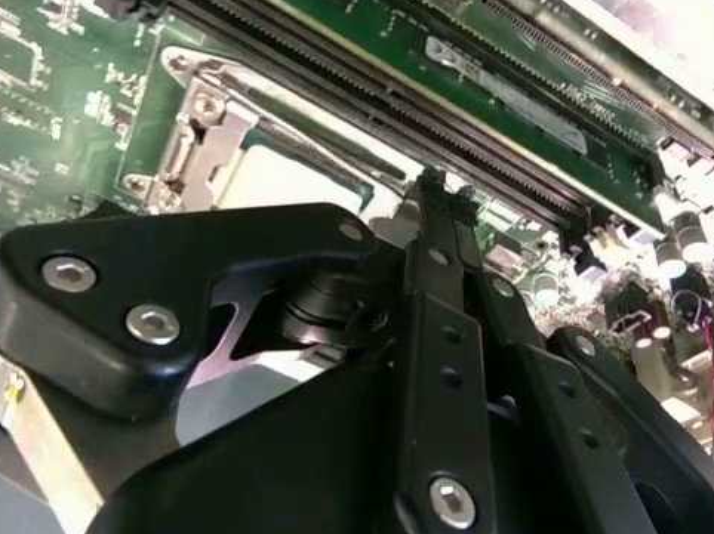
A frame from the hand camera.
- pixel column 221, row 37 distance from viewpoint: 15.3 cm
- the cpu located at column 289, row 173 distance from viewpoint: 17.9 cm
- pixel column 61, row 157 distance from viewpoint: 20.4 cm
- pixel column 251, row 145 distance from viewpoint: 17.6 cm
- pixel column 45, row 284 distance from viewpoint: 7.2 cm
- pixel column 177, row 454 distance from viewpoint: 6.4 cm
